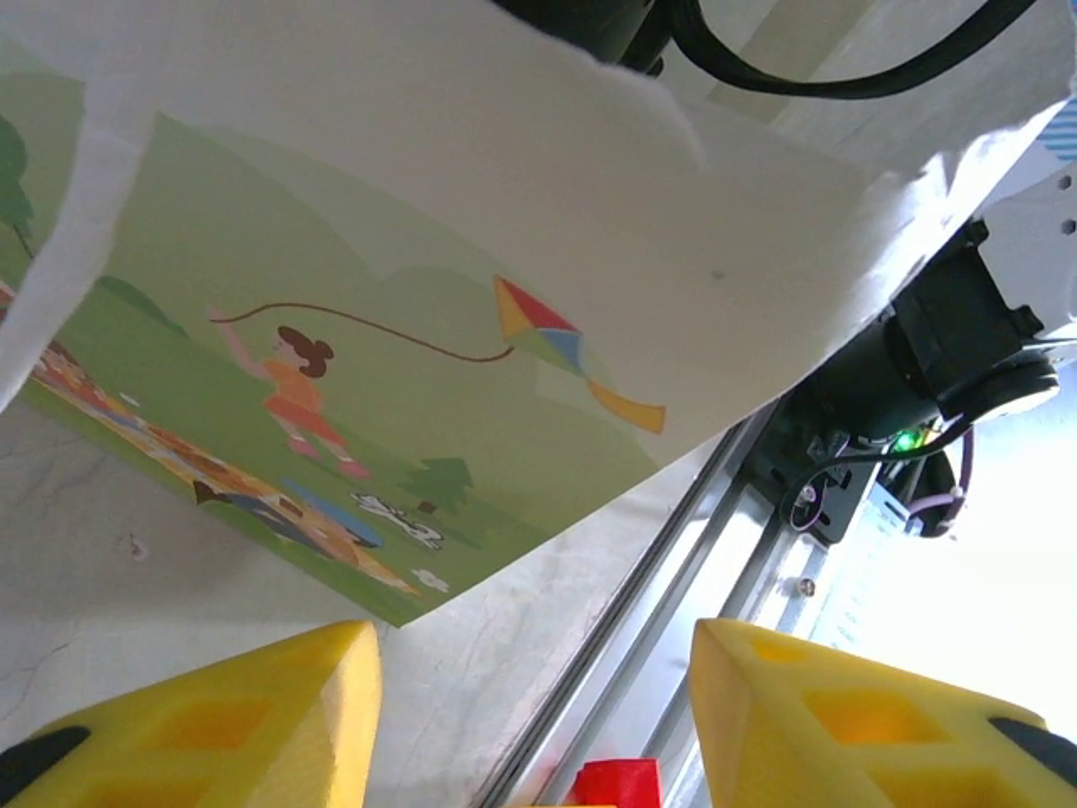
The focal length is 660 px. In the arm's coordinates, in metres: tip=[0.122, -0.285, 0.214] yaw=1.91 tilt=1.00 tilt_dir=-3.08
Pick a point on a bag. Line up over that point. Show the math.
Bag: at (443, 278)
Going straight down, the gripper lands at: (337, 720)
Offset right in the picture ≈ -0.023 m, after correcting for the viewing angle (in raw pixels, the point is right of the landing spot)
Offset up in the picture ≈ 0.041 m
Picture right, in the arm's axes = (cos(yaw), sin(yaw)) = (cos(1.91), sin(1.91)) = (-0.333, 0.943)
Picture up, in the arm's axes = (-sin(yaw), cos(yaw)) = (-0.943, -0.333)
Move = offset right × picture right + offset up × picture up = -0.023 × (-0.333, 0.943) + 0.041 × (-0.943, -0.333) = (-0.031, -0.035) m
Goal = tip + move = (0.122, -0.285) + (-0.031, -0.035) = (0.091, -0.320) m
Length of the move = √((-0.031)² + (-0.035)²) = 0.047 m
Lined up to begin with (within 0.02 m)? 0.047 ≥ 0.02, so no
